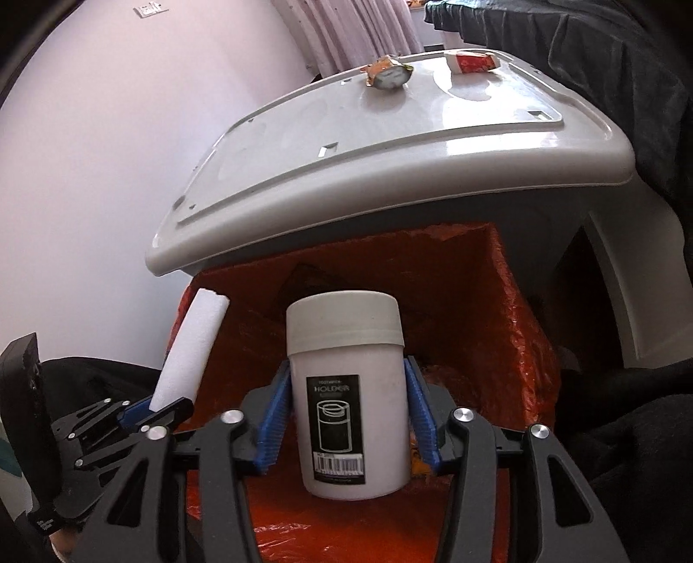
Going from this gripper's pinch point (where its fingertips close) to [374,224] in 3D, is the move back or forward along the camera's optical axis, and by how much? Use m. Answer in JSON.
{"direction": "forward", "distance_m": 0.090}

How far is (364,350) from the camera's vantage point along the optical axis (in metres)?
0.090

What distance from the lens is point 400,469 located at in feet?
0.266

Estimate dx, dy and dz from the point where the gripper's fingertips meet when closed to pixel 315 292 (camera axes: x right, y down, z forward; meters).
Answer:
(-0.040, -0.047, 0.180)

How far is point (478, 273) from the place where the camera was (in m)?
0.209

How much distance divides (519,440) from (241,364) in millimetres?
363

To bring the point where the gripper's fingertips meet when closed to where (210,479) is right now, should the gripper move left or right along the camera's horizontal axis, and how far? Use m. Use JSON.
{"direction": "left", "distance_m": 0.035}

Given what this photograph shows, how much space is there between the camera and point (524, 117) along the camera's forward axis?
168 millimetres

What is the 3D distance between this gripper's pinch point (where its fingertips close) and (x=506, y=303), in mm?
115

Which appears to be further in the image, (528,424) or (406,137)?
(406,137)

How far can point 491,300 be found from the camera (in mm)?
184

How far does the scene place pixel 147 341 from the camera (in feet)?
1.693

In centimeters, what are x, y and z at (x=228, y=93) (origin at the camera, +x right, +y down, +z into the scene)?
(-48.8, -83.8, 74.4)

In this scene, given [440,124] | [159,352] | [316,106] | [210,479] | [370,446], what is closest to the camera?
[210,479]

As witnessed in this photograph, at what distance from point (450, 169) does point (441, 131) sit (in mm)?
63

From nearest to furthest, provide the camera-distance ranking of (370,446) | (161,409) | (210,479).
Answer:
(210,479)
(370,446)
(161,409)

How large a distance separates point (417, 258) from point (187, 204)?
343mm

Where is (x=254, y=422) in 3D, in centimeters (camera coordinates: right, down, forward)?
(-3.0, 3.9, 7.4)

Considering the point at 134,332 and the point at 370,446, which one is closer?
the point at 370,446

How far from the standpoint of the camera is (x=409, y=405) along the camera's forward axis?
3.67 inches

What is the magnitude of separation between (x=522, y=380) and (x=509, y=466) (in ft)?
0.286

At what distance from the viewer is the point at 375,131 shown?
23.0cm

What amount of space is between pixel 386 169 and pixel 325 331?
0.476 ft

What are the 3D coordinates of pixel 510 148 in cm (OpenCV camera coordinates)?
(12.2, -11.5, 14.9)

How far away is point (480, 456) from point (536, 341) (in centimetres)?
15.5

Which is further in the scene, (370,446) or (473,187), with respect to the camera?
(473,187)

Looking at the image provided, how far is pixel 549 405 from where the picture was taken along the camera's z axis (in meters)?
0.158
